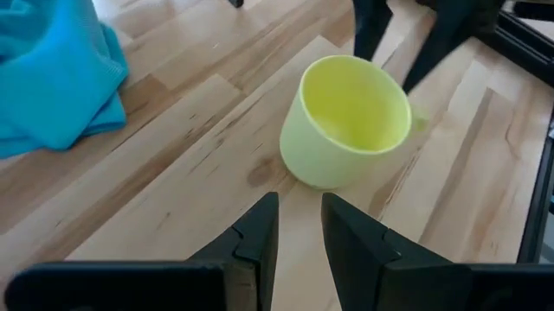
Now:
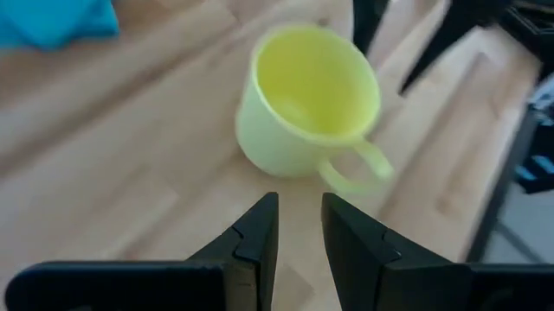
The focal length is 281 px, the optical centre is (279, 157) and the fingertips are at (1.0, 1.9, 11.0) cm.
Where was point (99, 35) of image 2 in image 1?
[108, 128]
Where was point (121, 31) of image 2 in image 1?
[128, 121]
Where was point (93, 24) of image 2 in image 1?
[100, 119]
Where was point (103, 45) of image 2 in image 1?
[110, 135]
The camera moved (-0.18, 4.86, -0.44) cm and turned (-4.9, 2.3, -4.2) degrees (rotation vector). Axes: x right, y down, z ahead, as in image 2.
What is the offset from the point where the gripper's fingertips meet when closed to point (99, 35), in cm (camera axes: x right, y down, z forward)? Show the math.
In image 1: (108, 128)
Lens distortion: small
Corrected for the turn = (108, 128) rotated by (4.9, -2.3, 4.2) degrees = (93, 89)
Shift in y = 89 − 35 = 54 px
Pixels from centre = 89 − 157 = -68 px
Depth = (focal length × move down − pixels from centre × move ahead) ÷ shift = (281 × 4.86 − (-68) × (-0.44)) ÷ 54 = (1365.66 − 29.92) ÷ 54 = 1335.74 ÷ 54 = 24.7 cm
Right of the camera ≈ -15.9 cm
Down from the camera ≈ -10.9 cm
Offset = (right, down, depth) − fingertips = (-15.9, -10.9, 24.7) − (1.0, 1.9, 11.0) = (-16.9, -12.8, 13.7) cm
Is that point where the fingertips would close? no
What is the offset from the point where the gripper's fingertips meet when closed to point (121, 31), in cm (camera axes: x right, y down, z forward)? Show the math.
In image 1: (128, 121)
Lens distortion: small
Corrected for the turn = (128, 121) rotated by (4.9, -2.3, 4.2) degrees = (115, 83)
Shift in y = 83 − 31 = 52 px
Pixels from centre = 83 − 157 = -74 px
Depth = (focal length × move down − pixels from centre × move ahead) ÷ shift = (281 × 4.86 − (-74) × (-0.44)) ÷ 52 = (1365.66 − 32.56) ÷ 52 = 1333.1 ÷ 52 = 25.6 cm
Right of the camera ≈ -14.5 cm
Down from the camera ≈ -11.7 cm
Offset = (right, down, depth) − fingertips = (-14.5, -11.7, 25.6) − (1.0, 1.9, 11.0) = (-15.5, -13.6, 14.6) cm
Is that point where the fingertips would close? no
